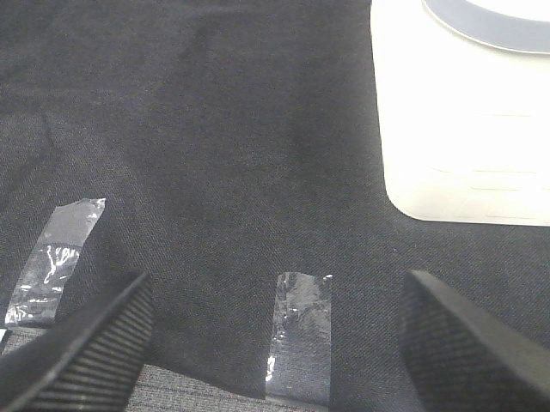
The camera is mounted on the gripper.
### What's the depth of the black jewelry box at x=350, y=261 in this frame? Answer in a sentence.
I can't answer that: there isn't a black jewelry box in the photo.

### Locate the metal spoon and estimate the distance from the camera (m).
I don't see the metal spoon anywhere in the frame.

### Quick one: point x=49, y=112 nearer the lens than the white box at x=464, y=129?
no

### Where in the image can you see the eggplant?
I can't answer that: there isn't an eggplant in the photo.

